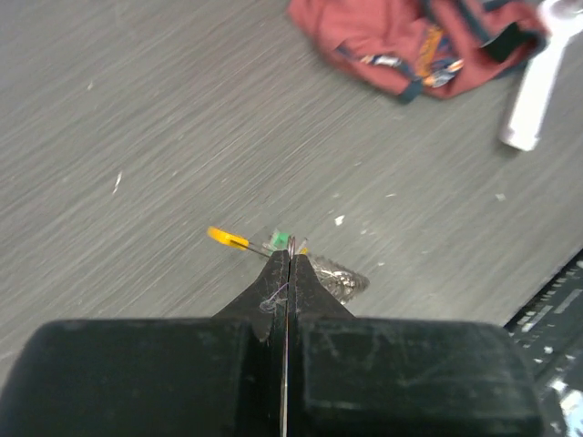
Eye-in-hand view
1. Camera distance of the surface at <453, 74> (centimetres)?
Roughly 39.0 centimetres from the viewpoint.
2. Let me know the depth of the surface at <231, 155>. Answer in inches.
15.4 inches, roughly.
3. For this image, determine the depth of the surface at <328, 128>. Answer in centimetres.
Close to 40.4 centimetres.
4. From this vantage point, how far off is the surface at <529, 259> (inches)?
Looks like 15.0 inches.
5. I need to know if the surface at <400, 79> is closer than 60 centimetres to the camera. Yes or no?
Yes.
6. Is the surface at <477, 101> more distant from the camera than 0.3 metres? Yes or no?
Yes.
